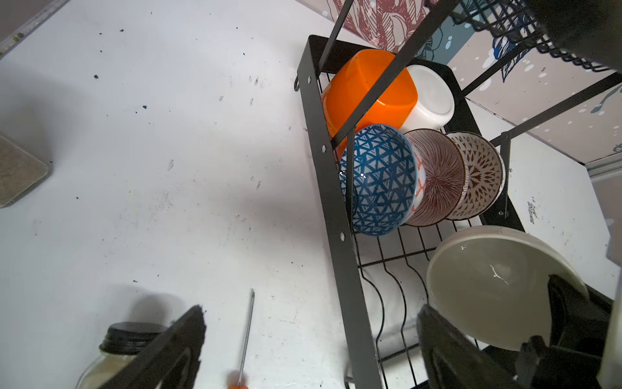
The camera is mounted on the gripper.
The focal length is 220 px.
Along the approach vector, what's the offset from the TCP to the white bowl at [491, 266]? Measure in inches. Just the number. 4.2
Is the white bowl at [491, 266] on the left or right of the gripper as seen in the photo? right
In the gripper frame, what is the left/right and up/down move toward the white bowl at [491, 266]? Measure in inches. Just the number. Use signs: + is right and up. [7.5, -3.2]
